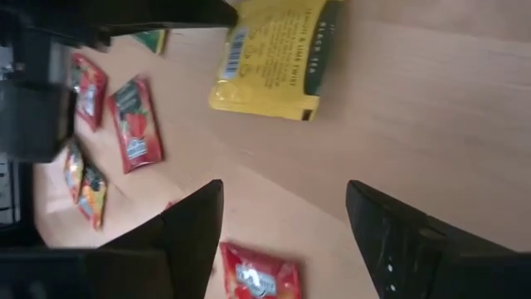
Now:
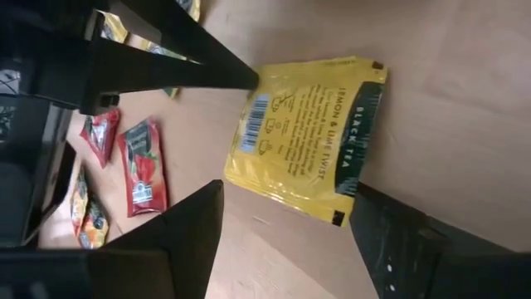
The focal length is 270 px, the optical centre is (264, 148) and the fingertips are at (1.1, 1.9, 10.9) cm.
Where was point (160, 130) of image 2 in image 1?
[148, 86]
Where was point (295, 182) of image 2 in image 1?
[271, 94]
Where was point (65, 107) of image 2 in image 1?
[66, 43]
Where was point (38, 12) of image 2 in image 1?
out of view
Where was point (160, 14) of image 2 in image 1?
out of view
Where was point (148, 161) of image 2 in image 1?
[140, 117]
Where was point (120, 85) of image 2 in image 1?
[119, 19]
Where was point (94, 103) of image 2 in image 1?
[93, 35]
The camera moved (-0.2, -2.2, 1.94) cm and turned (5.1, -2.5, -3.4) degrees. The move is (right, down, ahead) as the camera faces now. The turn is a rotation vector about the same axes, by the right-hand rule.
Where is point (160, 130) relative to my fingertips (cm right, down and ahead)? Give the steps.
In image 1: (148, 86)
Lens distortion: small
With the camera's turn undone = (148, 86) rotated by (-5.1, 2.5, 3.4) degrees = (167, 106)
Parallax in y = 106 - 130 = -24 px
Pixels from centre = 106 - 148 = -42 px
Depth = (focal length * move down - pixels from centre * move ahead) / parallax = (270 * (-2.2) - (-42) * 1.94) / (-24) = (-594 - (-81.48)) / (-24) = -512.52 / (-24) = 21.4 cm
Right of the camera = (x - centre x) * depth / focal length = (160 - 264) * 21.4 / 270 = -8.2 cm
Down from the camera = (y - centre y) * depth / focal length = (130 - 148) * 21.4 / 270 = -1.4 cm
From the fingertips = (right, down, depth) - fingertips = (-8.2, -1.4, 21.4) - (1.1, 1.9, 10.9) = (-9.3, -3.3, 10.5) cm
Would closing now pinch that exact spot? no
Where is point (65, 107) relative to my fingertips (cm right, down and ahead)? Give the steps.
In image 1: (66, 43)
Lens distortion: small
With the camera's turn undone = (66, 43) rotated by (-5.1, 2.5, 3.4) degrees = (95, 62)
Parallax in y = 62 - 107 = -45 px
Pixels from centre = 62 - 148 = -86 px
Depth = (focal length * move down - pixels from centre * move ahead) / parallax = (270 * (-2.2) - (-86) * 1.94) / (-45) = (-594 - (-166.84)) / (-45) = -427.16 / (-45) = 9.5 cm
Right of the camera = (x - centre x) * depth / focal length = (65 - 264) * 9.5 / 270 = -7.0 cm
Down from the camera = (y - centre y) * depth / focal length = (107 - 148) * 9.5 / 270 = -1.4 cm
From the fingertips = (right, down, depth) - fingertips = (-7.0, -1.4, 9.5) - (1.1, 1.9, 10.9) = (-8.1, -3.3, -1.4) cm
Would closing now pinch that exact spot? no
